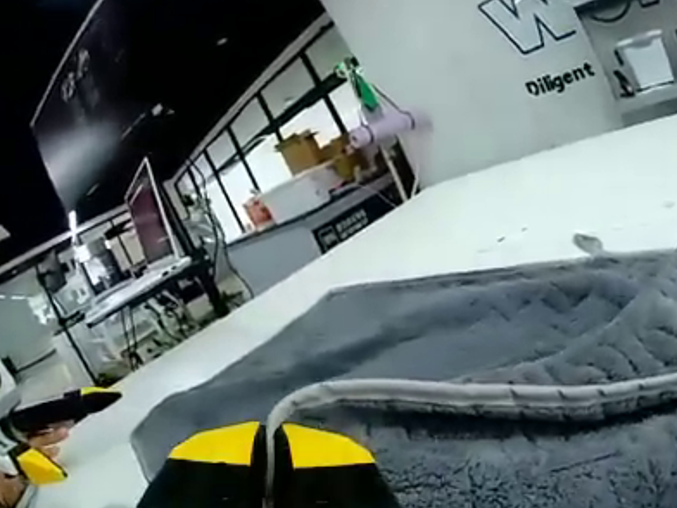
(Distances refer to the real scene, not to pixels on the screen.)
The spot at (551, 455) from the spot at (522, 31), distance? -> 2.94 m
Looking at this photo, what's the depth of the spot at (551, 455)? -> 0.13 m
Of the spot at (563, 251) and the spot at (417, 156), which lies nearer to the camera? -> the spot at (563, 251)
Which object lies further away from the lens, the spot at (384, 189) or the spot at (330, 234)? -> the spot at (384, 189)
